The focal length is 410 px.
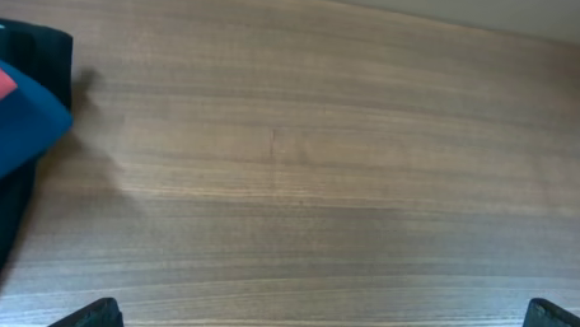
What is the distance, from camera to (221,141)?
46.8 cm

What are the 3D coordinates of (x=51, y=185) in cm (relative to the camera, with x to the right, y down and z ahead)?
(-22.1, 2.0, 40.3)

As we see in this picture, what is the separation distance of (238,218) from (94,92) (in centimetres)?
21.7

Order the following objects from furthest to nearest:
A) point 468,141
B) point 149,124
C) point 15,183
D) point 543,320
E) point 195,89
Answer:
point 468,141 → point 195,89 → point 149,124 → point 15,183 → point 543,320

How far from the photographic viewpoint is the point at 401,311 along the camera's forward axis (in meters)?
0.392

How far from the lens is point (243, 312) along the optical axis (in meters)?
0.367

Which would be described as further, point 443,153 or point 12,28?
point 443,153

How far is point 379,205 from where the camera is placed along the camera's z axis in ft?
1.500

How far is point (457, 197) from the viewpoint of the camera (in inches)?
19.09

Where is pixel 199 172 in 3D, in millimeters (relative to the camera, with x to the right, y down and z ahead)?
(-93, 10, 440)

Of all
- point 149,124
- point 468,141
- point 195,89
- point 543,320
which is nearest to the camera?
point 543,320

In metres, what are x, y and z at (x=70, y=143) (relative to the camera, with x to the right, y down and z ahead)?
(-0.218, -0.020, 0.432)

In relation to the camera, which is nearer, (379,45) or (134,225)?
(134,225)

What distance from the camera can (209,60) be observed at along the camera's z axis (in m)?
0.535

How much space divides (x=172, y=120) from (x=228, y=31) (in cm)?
17.3

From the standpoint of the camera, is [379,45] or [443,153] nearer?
[443,153]

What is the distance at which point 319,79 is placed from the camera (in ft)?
1.820

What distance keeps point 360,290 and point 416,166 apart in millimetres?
182

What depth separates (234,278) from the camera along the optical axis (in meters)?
0.383

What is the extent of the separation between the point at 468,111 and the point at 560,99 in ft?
0.646

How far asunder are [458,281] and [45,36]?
48.0cm

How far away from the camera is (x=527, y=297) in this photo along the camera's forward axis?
42.5 centimetres

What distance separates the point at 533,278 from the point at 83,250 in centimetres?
46.3
